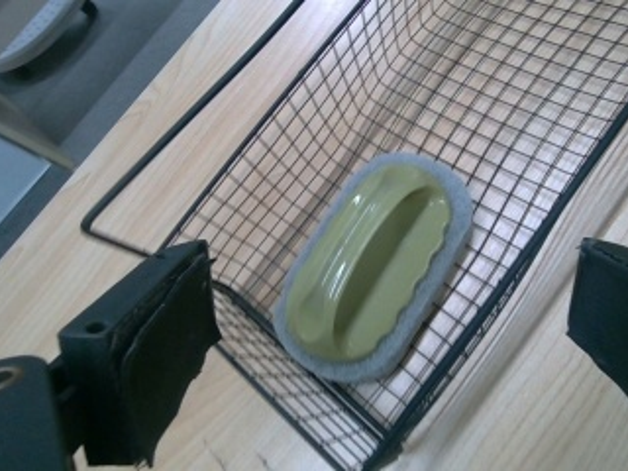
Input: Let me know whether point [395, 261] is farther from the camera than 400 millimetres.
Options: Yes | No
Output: No
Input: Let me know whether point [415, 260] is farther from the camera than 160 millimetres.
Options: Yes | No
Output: Yes
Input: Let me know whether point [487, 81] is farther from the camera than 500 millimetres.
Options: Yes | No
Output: No
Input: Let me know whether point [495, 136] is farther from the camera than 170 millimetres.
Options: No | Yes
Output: Yes
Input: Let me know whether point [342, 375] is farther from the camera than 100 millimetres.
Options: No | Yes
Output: Yes
